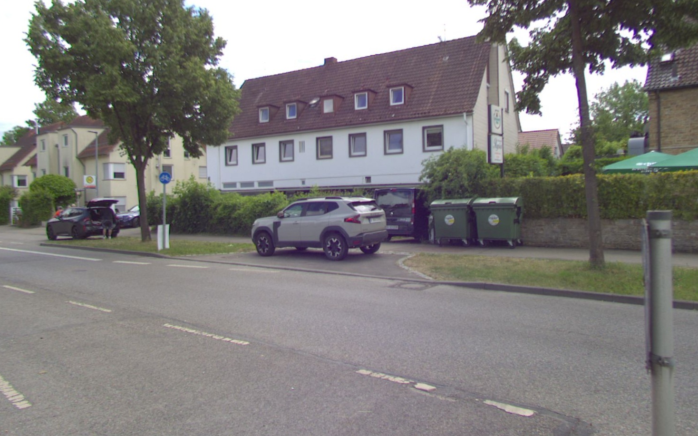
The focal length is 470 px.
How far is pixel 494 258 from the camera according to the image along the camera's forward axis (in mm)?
11725

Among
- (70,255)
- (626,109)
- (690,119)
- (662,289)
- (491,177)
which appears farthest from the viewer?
(626,109)

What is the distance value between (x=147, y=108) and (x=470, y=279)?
42.2 feet

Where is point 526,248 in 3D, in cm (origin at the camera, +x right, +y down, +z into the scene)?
(510, 84, 1381)

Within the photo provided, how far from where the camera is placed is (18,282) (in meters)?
10.1

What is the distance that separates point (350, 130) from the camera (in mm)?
29719

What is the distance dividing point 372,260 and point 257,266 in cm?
297

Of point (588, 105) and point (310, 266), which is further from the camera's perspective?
point (310, 266)

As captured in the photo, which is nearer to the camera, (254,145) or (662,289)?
(662,289)

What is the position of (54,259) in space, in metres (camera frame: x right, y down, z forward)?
(-9.51, 1.31, 15.16)

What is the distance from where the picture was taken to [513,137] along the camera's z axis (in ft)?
107

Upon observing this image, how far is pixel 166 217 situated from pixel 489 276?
781 inches

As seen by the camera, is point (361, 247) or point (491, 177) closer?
point (361, 247)

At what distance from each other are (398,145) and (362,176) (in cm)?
299

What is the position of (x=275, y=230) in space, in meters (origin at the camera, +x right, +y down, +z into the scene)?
(-2.11, 0.34, 13.53)

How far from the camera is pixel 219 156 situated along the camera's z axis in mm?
35659

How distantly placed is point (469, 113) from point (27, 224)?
3447 centimetres

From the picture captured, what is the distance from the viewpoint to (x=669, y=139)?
2329cm

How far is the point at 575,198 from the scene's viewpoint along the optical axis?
1328 cm

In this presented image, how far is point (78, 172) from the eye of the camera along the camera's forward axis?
136 feet

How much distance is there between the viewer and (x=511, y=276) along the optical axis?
9.08 m

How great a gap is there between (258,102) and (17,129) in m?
46.9

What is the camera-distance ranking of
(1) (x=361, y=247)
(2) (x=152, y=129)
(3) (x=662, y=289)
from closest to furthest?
(3) (x=662, y=289)
(1) (x=361, y=247)
(2) (x=152, y=129)
